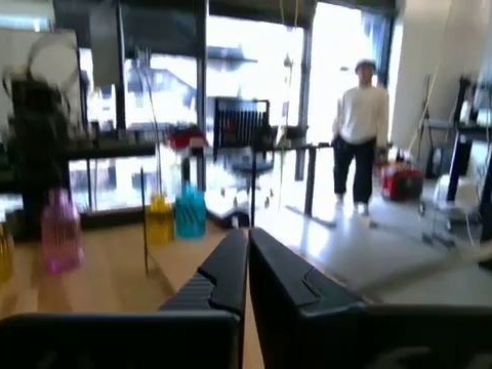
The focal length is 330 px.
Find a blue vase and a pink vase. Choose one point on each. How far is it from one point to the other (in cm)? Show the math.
Blue vase: pixel (190, 201), depth: about 70.5 cm
Pink vase: pixel (59, 218), depth: about 54.1 cm
Gap across the image: about 20.1 cm
Depth gap = 70.5 - 54.1 = 16.4 cm
Total distance = sqrt(gap across the image^2 + depth gap^2) = sqrt(20.1^2 + 16.4^2) = 25.9 cm
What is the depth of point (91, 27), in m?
2.253
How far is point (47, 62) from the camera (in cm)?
209.0
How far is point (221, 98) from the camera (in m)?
2.492
